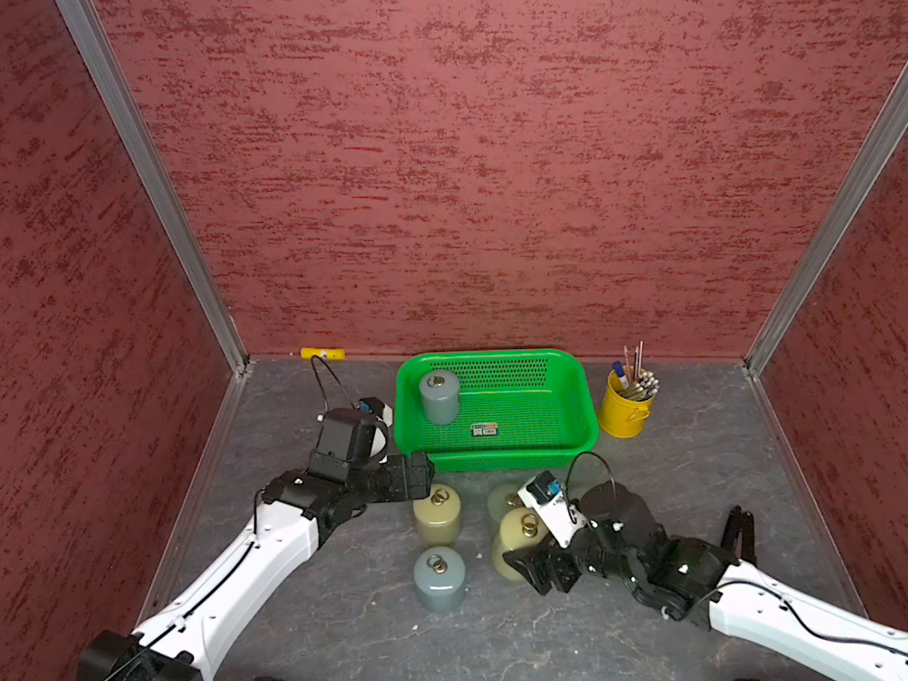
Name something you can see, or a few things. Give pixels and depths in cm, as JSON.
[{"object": "yellow metal pencil bucket", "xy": [623, 416], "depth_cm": 104.8}]
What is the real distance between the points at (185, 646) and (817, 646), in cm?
53.0
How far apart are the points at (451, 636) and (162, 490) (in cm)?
59.0
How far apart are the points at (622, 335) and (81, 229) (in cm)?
100.9
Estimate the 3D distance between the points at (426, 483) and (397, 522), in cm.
25.4
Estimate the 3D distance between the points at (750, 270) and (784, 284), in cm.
9.1
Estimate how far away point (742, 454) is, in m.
1.076
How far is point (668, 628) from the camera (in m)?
0.863
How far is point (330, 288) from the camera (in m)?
1.125
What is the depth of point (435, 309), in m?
1.167
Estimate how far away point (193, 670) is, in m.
0.410
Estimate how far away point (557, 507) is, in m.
0.666
